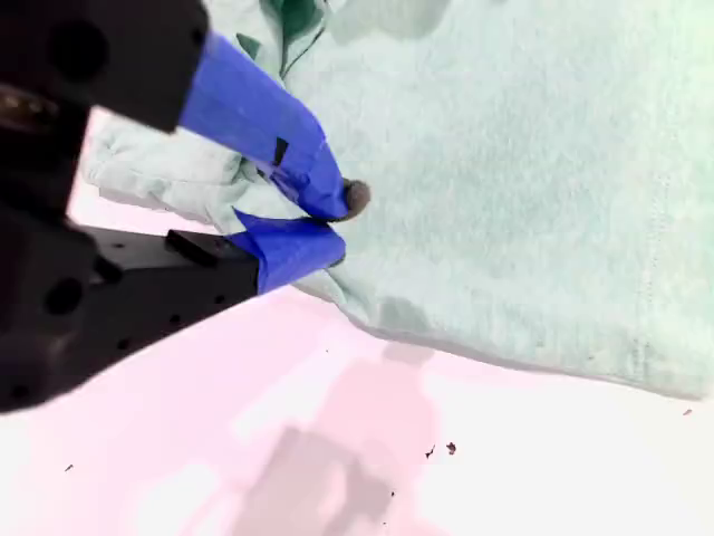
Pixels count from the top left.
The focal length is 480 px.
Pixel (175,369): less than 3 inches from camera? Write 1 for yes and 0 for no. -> 0
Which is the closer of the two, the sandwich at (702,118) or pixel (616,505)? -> Not in the image
